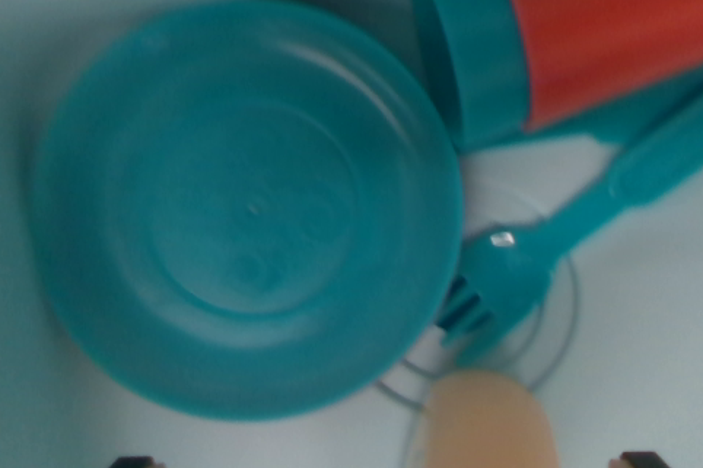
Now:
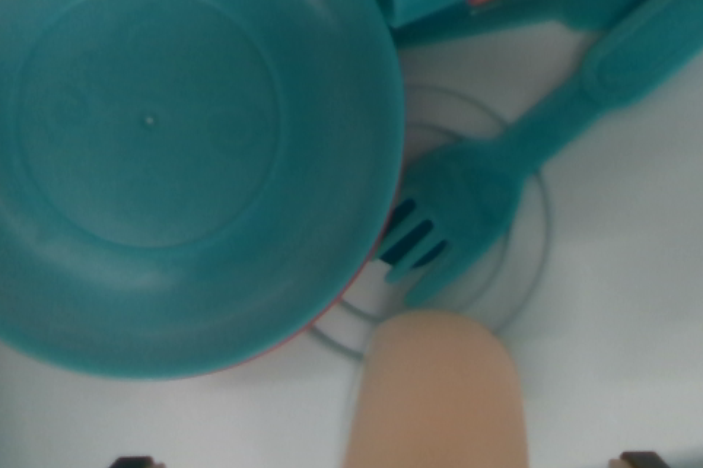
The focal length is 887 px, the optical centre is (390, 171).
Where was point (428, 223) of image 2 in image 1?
[476, 297]
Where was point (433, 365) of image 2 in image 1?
[486, 421]
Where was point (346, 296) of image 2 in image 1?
[408, 357]
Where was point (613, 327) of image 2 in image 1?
[628, 388]
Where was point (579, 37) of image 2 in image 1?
[606, 150]
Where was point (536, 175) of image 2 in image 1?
[567, 259]
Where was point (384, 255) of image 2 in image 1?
[440, 323]
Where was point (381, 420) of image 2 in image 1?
[447, 465]
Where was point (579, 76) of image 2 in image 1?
[605, 182]
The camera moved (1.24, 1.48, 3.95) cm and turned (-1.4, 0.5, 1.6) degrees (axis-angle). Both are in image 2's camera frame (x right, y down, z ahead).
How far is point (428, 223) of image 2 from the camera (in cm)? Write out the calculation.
In image 1: (476, 297)
Lens distortion: small
Corrected for the turn = (476, 297) rotated by (1.4, -0.5, -1.6) degrees = (471, 273)
Shift in y = 273 - 223 = 50 px
Pixels from centre = 273 - 171 = 102 px
Depth = (focal length * move down - pixels from centre * move ahead) / shift = (887 * 1.48 - 102 * 3.95) / 50 = (1312.76 - 402.9) / 50 = 909.86 / 50 = 18.2 cm
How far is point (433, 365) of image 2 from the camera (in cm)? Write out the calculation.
In image 1: (486, 421)
Lens distortion: small
Corrected for the turn = (486, 421) rotated by (1.4, -0.5, -1.6) degrees = (484, 395)
Shift in x = 484 - 433 = 51 px
Pixels from centre = 484 - 390 = 94 px
Depth = (focal length * move right - pixels from centre * move ahead) / shift = (887 * 1.24 - 94 * 3.95) / 51 = (1099.88 - 371.3) / 51 = 728.58 / 51 = 14.3 cm
